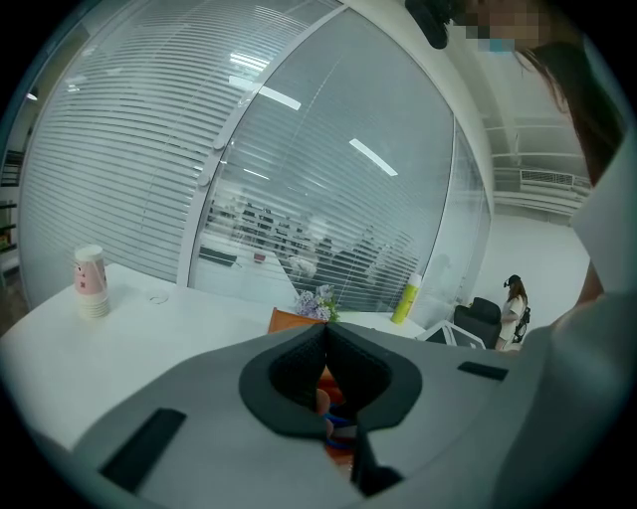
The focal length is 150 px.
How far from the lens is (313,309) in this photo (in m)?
0.398

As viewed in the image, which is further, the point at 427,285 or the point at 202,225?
the point at 427,285

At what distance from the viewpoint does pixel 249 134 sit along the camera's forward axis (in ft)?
1.039

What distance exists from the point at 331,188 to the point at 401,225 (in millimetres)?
374

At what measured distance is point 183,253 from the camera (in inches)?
11.84

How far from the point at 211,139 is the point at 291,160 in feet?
0.721

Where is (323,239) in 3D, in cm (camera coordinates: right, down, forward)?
(1.3, -4.6, 48.0)

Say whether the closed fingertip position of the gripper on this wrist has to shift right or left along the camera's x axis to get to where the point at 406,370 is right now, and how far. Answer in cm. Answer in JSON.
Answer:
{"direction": "right", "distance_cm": 2.8}

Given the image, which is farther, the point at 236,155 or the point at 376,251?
the point at 376,251

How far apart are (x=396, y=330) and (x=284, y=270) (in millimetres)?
502

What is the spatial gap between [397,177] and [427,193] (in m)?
0.256

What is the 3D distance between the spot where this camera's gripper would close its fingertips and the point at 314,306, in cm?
31.0

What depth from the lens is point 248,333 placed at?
0.908 ft

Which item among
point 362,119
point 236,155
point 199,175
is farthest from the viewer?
point 362,119

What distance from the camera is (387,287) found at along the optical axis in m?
0.671

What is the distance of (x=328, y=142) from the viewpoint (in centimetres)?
41.1

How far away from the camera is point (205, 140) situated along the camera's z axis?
0.267m

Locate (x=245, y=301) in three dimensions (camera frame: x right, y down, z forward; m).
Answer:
(-0.215, 0.140, 0.396)

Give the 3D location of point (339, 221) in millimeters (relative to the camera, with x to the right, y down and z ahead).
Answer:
(66, -107, 489)

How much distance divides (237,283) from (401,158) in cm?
78.5

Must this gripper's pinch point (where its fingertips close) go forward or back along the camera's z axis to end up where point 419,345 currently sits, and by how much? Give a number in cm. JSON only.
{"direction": "back", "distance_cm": 5.2}

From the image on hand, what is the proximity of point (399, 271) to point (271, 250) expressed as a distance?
23.73 inches

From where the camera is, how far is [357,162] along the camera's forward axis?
0.466 metres

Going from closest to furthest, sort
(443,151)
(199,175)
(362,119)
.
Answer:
(199,175)
(362,119)
(443,151)

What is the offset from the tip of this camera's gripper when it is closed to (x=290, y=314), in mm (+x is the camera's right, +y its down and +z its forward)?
(-67, 69, 174)

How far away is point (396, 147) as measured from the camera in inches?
20.42
